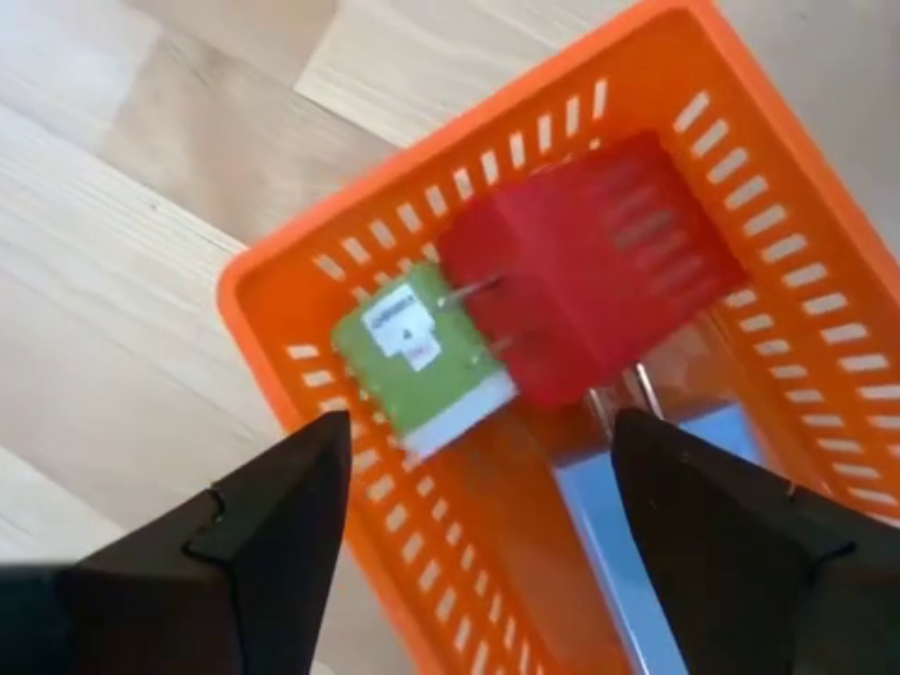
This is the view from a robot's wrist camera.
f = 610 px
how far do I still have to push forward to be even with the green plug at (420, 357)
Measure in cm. 3.2 centimetres.
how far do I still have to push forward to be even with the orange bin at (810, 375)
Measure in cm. 3.3 centimetres.
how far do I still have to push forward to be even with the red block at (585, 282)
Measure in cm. 2.9 centimetres.
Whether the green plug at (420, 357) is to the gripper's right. No.
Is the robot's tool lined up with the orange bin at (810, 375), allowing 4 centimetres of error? No.
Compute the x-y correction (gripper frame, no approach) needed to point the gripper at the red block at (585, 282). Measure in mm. Right by 22 millimetres / up by 21 millimetres.
